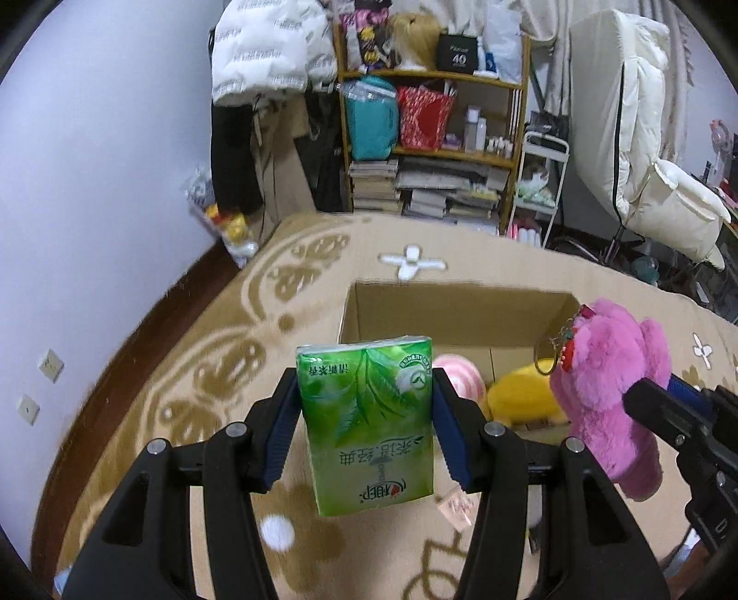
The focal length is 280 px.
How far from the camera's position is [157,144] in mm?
721

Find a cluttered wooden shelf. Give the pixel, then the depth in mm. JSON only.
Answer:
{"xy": [434, 139], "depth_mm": 927}

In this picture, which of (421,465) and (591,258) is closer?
(421,465)

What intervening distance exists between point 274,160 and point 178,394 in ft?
3.12

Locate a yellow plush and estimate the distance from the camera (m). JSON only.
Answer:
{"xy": [521, 393], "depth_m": 0.195}

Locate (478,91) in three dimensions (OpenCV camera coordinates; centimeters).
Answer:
(48.3, -89.2, 89.5)

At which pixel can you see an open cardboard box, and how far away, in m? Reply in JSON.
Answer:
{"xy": [457, 307], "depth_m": 0.282}

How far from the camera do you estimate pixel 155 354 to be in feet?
3.02

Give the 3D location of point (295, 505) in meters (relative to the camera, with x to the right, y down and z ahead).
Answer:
(-0.068, 0.200, 0.220)

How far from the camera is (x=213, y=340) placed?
0.38 meters

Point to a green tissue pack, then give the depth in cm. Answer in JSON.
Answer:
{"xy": [367, 420], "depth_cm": 9.8}

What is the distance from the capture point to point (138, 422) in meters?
0.27

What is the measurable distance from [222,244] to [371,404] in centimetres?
136.3

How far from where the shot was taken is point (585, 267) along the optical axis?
1.521 feet

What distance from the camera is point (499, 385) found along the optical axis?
224 millimetres

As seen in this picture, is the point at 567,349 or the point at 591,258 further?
the point at 591,258

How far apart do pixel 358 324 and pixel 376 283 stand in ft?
0.22

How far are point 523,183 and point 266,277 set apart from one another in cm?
101.9

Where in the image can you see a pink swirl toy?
[455, 374]

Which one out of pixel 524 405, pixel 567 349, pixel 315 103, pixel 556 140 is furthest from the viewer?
pixel 315 103

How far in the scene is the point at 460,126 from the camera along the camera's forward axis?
38.95 inches

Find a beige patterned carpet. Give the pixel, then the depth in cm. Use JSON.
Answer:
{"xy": [286, 286], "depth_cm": 45.4}

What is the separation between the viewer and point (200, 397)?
30.3cm
